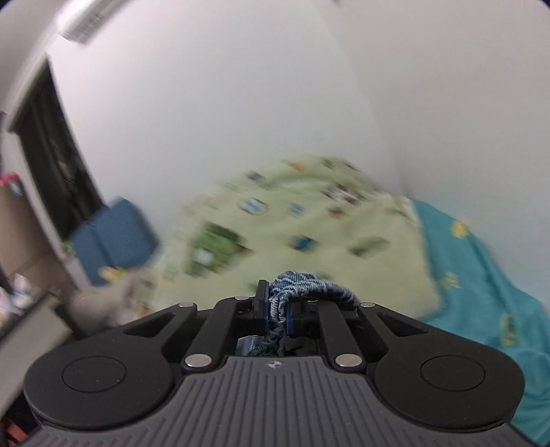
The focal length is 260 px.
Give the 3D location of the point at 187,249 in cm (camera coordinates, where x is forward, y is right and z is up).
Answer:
(70.5, -25.6, -6.8)

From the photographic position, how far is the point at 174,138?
1.052 meters

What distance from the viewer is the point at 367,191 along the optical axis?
85.8cm

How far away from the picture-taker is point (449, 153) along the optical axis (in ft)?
1.459

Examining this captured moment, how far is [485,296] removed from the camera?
1.054ft

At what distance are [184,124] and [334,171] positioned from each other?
2.217ft

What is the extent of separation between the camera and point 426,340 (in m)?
0.059

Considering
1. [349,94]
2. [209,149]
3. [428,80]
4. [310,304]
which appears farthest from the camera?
[209,149]

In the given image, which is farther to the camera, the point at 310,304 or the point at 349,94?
the point at 349,94

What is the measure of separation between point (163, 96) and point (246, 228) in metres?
0.799

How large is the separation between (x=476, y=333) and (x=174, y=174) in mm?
1207

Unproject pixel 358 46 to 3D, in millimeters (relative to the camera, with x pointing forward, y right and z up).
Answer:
(640, 259, 564)

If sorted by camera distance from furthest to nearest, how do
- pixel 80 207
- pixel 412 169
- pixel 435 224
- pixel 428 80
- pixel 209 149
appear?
pixel 80 207 → pixel 209 149 → pixel 412 169 → pixel 435 224 → pixel 428 80

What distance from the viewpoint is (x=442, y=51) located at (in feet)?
0.913

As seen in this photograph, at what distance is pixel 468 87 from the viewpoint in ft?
0.880

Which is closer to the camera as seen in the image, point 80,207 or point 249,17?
point 249,17

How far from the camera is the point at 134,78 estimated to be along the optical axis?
95.2 centimetres

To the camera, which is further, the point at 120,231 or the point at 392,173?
the point at 120,231

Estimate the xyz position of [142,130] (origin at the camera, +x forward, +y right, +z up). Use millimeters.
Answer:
(1050, -640, 453)

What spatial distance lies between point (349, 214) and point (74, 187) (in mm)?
1725

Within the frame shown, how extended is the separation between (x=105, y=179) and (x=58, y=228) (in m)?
0.873

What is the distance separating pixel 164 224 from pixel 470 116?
4.218ft

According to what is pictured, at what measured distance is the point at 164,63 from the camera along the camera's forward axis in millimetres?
922
